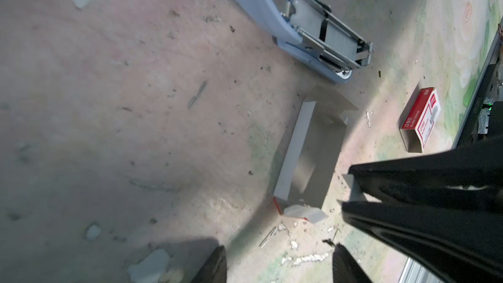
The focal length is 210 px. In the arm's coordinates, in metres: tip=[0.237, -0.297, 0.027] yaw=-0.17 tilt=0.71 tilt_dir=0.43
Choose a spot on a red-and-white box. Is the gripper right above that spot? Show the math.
Red-and-white box: pixel (419, 123)
Going straight down, the gripper lands at: (257, 237)
Gap right in the picture: about 0.153 m
Gap up in the picture: about 0.052 m
Picture right, in the arm's axes = (cos(yaw), sin(yaw)) = (cos(-0.17), sin(-0.17)) = (0.986, -0.169)
Picture up, in the arm's axes = (-sin(yaw), cos(yaw)) = (0.169, 0.986)
Move = gap right * picture right + gap up * picture up = 0.153 * (0.986, -0.169) + 0.052 * (0.169, 0.986) = (0.160, 0.025) m
Goal = tip + move = (0.237, -0.297) + (0.160, 0.025) = (0.397, -0.272) m
Length of the move = sqrt(0.160^2 + 0.025^2) = 0.162 m
Lined up (within 0.02 m)? 0.162 >= 0.02, so no
